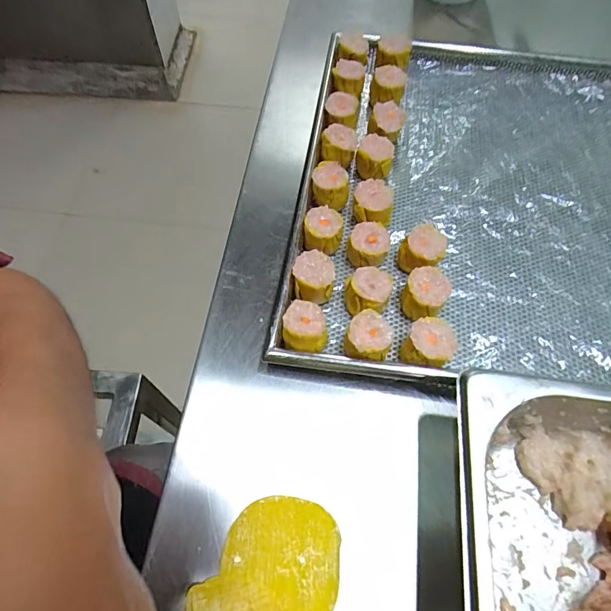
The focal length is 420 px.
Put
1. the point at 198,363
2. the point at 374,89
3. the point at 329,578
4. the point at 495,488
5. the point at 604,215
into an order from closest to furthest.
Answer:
the point at 329,578, the point at 495,488, the point at 198,363, the point at 604,215, the point at 374,89

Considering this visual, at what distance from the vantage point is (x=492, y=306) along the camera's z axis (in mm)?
369

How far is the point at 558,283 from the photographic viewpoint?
1.246 feet

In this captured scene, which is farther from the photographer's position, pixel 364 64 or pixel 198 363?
pixel 364 64

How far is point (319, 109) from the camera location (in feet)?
1.450

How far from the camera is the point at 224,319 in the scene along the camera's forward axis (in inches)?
14.23

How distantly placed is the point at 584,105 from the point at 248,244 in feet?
1.382

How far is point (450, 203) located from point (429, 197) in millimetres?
22

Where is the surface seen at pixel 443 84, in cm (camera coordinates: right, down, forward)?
(16.5, -26.4, 50.4)

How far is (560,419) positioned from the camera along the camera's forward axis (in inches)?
11.45

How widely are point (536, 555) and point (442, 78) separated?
1.620ft

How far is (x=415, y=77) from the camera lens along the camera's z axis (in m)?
0.506

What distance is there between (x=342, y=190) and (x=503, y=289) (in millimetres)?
170

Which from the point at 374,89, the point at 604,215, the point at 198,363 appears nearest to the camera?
the point at 198,363

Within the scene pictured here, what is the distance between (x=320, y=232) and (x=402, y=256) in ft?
0.254

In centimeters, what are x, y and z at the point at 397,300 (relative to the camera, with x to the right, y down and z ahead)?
(8.1, -0.4, 36.9)

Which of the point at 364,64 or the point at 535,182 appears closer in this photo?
the point at 535,182

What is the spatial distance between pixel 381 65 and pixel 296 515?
0.465 meters

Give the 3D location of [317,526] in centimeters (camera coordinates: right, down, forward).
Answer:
(0.8, 15.0, 28.7)

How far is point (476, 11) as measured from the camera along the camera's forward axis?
58.6cm

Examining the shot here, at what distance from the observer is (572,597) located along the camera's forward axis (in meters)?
0.270

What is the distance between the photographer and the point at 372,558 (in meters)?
0.503

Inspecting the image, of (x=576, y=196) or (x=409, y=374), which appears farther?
(x=576, y=196)
